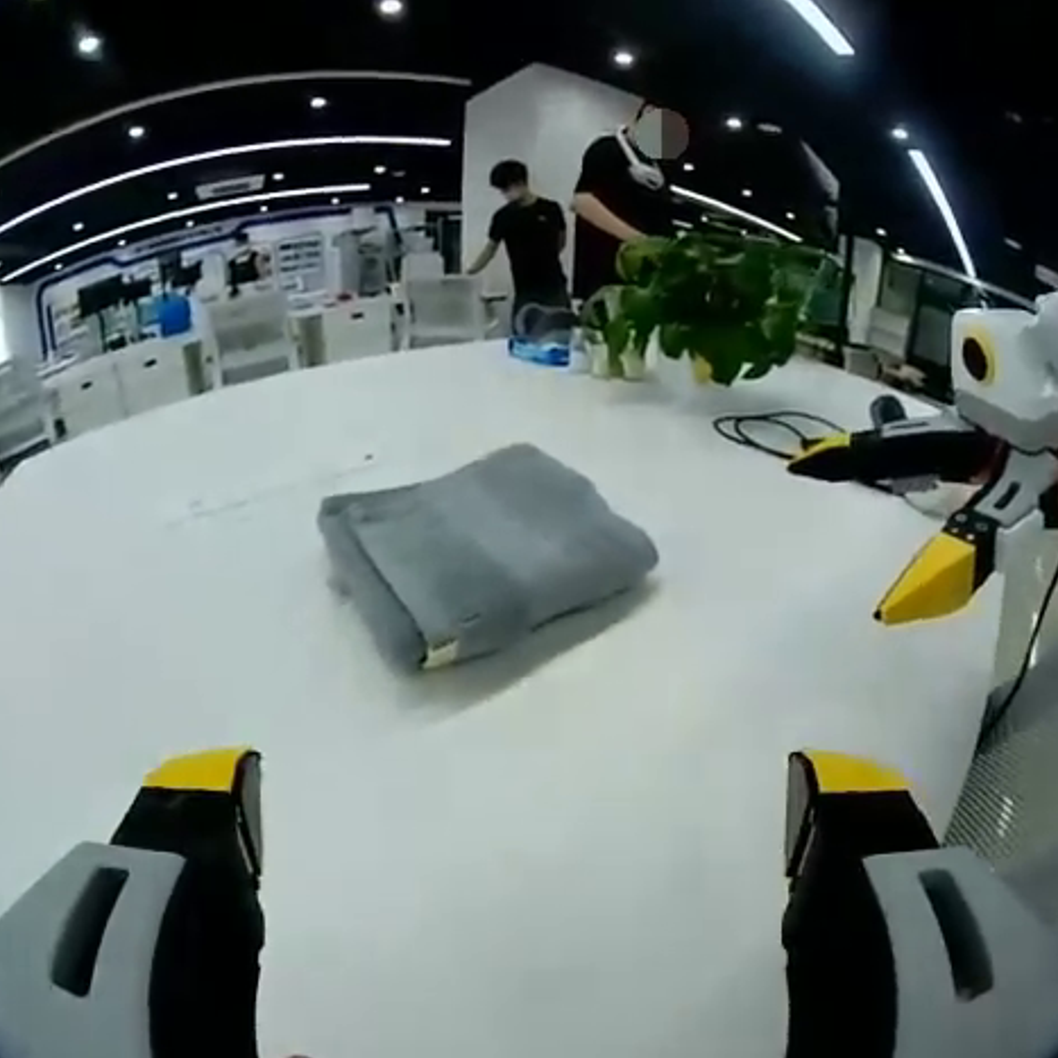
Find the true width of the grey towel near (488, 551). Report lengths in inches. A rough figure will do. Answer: 7
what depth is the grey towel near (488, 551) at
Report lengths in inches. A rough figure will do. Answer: 11
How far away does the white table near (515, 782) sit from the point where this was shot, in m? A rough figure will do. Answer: 0.20
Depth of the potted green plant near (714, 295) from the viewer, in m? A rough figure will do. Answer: 0.62
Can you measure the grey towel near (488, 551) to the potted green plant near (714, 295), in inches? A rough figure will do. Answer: 23
